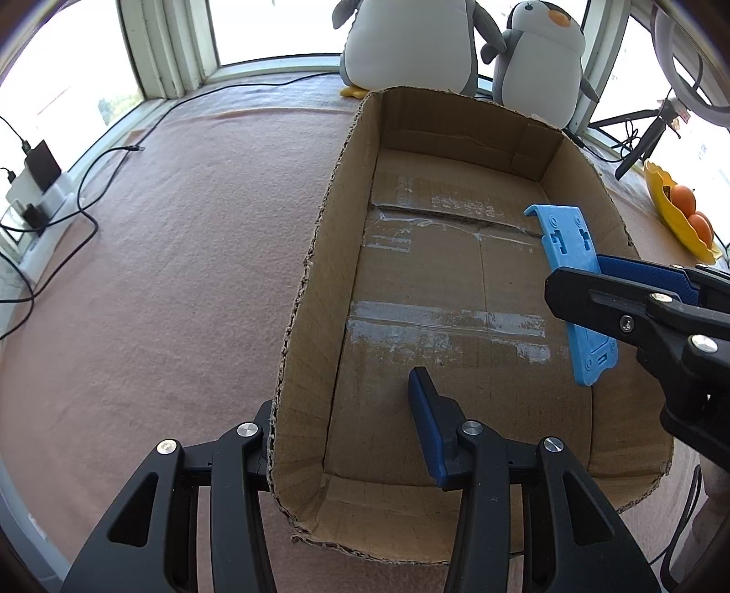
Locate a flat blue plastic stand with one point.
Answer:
(566, 247)

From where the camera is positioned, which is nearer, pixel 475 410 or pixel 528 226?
pixel 475 410

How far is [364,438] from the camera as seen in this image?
0.115 m

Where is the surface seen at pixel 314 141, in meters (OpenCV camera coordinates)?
(-0.043, -0.151, 0.228)

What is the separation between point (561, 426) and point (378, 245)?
0.501 feet

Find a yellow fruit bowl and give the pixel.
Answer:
(680, 215)

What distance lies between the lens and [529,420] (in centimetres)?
11.8

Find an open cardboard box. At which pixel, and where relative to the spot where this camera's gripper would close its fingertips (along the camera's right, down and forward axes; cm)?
(456,274), offset (5.6, -5.2, 2.6)

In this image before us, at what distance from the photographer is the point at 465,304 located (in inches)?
5.82

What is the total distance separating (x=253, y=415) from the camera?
0.406ft

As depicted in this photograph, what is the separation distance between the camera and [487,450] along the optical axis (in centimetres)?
6.6

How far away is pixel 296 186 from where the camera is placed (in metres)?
0.197

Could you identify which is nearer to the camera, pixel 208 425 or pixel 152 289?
pixel 208 425

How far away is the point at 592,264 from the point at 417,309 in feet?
0.304

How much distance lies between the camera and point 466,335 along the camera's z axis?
0.457 feet

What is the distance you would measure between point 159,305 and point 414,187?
19.5 cm

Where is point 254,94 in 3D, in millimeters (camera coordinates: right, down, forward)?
(-156, -305, 304)

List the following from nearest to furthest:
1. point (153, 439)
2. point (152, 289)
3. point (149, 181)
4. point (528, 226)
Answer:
1. point (153, 439)
2. point (152, 289)
3. point (528, 226)
4. point (149, 181)

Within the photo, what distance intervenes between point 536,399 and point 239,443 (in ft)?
0.461

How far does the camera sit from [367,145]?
0.163 metres
